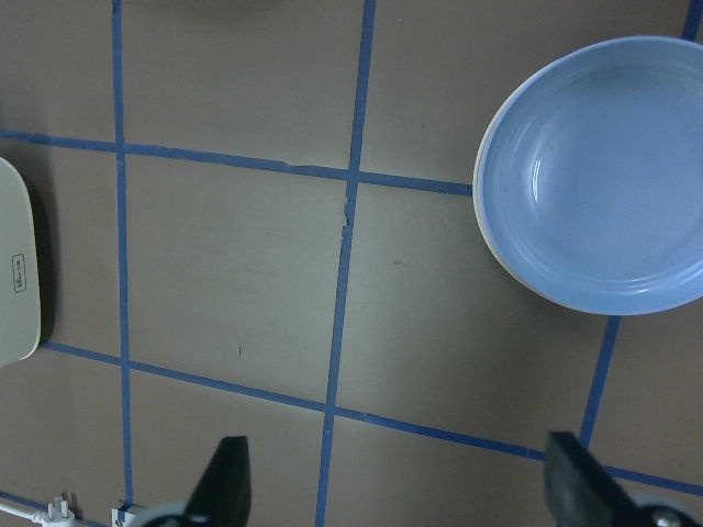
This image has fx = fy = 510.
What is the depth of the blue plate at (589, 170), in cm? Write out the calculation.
Physical span: about 19.9 cm
Edges: (588, 47), (588, 311)
Span in pixels = 311 - 47 = 264 px
Distance = focal length * physical span / span in pixels = 510 * 19.9 / 264 = 38.4 cm
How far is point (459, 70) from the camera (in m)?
0.418
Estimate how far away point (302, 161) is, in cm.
46.8
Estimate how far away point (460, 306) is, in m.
0.466
